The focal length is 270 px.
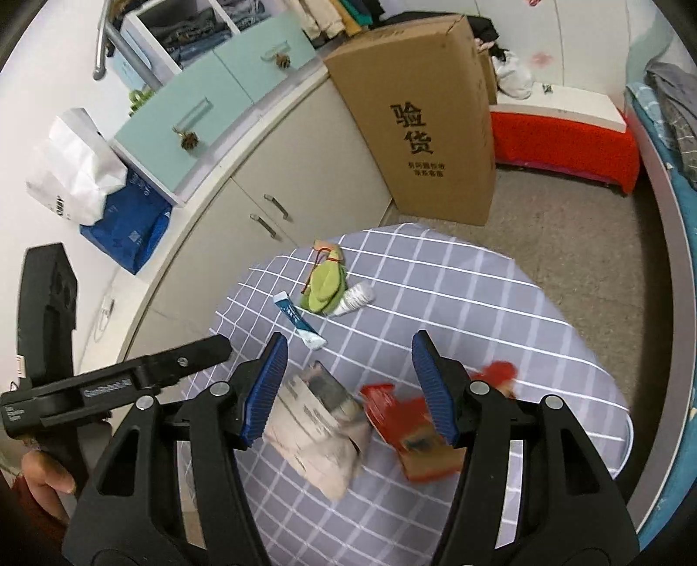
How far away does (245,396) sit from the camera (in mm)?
71

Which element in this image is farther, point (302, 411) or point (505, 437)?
point (302, 411)

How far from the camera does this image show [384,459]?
0.695ft

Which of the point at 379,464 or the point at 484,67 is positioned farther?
the point at 484,67

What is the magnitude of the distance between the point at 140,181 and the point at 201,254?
290 mm

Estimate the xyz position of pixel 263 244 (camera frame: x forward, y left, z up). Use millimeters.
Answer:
(740, 248, 68)

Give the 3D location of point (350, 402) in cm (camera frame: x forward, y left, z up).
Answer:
(25.0, -0.1, -13.8)

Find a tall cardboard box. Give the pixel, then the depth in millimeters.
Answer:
[417, 122], 779 millimeters

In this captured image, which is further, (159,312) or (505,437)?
(159,312)

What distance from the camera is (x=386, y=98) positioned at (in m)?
0.740

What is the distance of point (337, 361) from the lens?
0.956 ft

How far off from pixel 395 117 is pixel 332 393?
2.820 ft

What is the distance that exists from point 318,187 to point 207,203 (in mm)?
394

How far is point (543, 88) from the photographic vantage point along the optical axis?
0.804 m

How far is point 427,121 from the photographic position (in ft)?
2.495

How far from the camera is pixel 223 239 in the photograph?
0.631 meters

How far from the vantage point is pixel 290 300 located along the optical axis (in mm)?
368

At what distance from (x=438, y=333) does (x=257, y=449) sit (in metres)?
0.263
